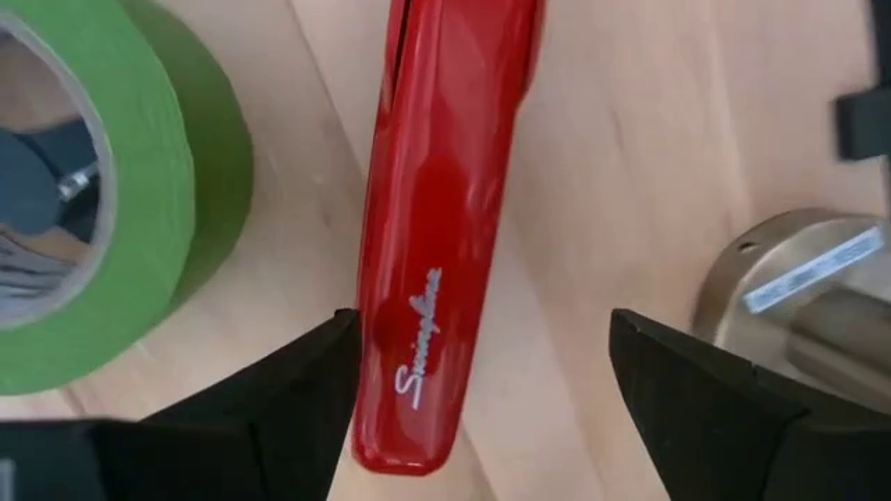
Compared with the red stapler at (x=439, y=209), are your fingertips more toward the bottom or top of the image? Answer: The fingertips are closer to the bottom edge than the red stapler at (x=439, y=209).
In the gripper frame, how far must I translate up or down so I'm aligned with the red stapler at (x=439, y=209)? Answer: That's 1.1 in up, gripper frame.
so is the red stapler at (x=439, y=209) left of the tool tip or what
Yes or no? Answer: yes
